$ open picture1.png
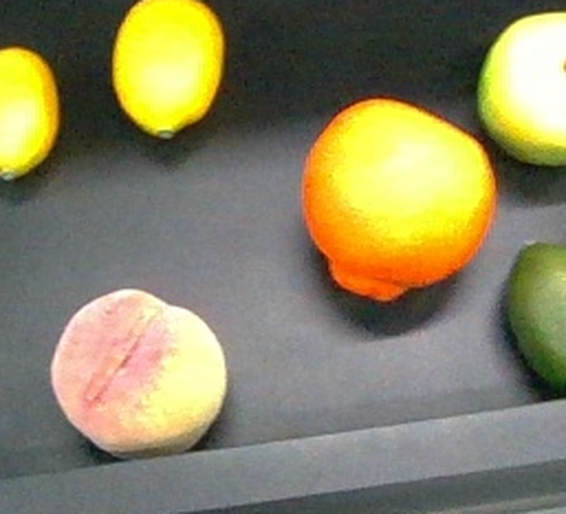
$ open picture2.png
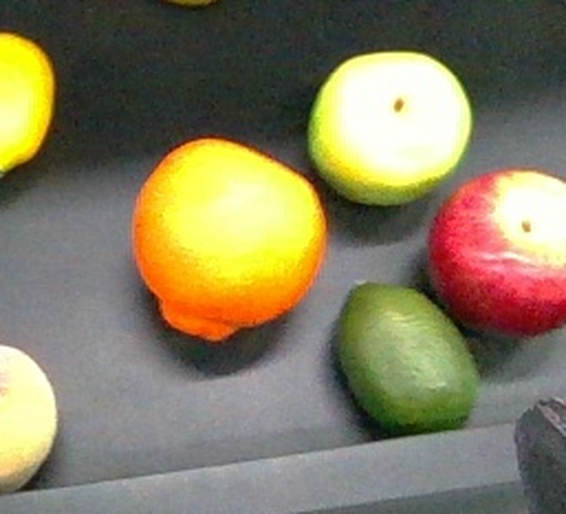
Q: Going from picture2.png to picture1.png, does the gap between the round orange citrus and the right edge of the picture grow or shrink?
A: shrink
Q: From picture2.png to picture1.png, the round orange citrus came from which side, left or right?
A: left
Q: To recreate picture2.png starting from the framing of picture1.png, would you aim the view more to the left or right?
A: right
